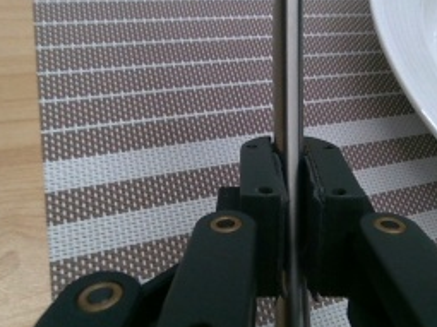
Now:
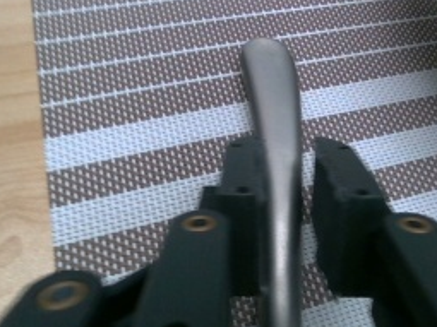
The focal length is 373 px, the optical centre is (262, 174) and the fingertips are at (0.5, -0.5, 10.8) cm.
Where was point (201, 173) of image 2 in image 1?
[186, 200]
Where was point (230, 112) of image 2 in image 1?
[212, 146]
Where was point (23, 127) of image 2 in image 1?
[23, 150]
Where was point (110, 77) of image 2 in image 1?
[106, 109]
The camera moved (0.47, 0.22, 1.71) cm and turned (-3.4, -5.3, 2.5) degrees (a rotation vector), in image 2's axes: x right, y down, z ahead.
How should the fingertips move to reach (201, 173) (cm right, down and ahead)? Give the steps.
Same point in image 1: (186, 200)
Lens distortion: small
Without the rotation = (186, 200) rotated by (3.4, 5.3, -2.5) degrees = (222, 180)
Disparity in x = 222 - 201 = 21 px
Pixels from centre = 222 - 262 = -40 px
Depth = (focal length * move right - pixels from centre * move ahead) / disparity = (373 * 0.47 - (-40) * 1.71) / 21 = (175.31 - (-68.4)) / 21 = 243.71 / 21 = 11.6 cm
Right of the camera = (x - centre x) * depth / focal length = (201 - 262) * 11.6 / 373 = -1.9 cm
Down from the camera = (y - centre y) * depth / focal length = (173 - 174) * 11.6 / 373 = 0.0 cm
From the fingertips = (right, down, depth) - fingertips = (-1.9, 0.0, 11.6) - (0.5, -0.5, 10.8) = (-2.4, 0.5, 0.8) cm
If I closed now, would that point be between the fingertips? maybe
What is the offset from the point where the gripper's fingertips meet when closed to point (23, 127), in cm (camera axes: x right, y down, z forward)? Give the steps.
Same point in image 1: (23, 150)
Lens distortion: small
Without the rotation = (23, 150) rotated by (3.4, 5.3, -2.5) degrees = (67, 139)
Disparity in x = 67 - 23 = 44 px
Pixels from centre = 67 - 262 = -195 px
Depth = (focal length * move right - pixels from centre * move ahead) / disparity = (373 * 0.47 - (-195) * 1.71) / 44 = (175.31 - (-333.45)) / 44 = 508.76 / 44 = 11.6 cm
Right of the camera = (x - centre x) * depth / focal length = (23 - 262) * 11.6 / 373 = -7.4 cm
Down from the camera = (y - centre y) * depth / focal length = (127 - 174) * 11.6 / 373 = -1.5 cm
From the fingertips = (right, down, depth) - fingertips = (-7.4, -1.5, 11.6) - (0.5, -0.5, 10.8) = (-7.9, -1.0, 0.8) cm
If I closed now, would that point be between the fingertips? no
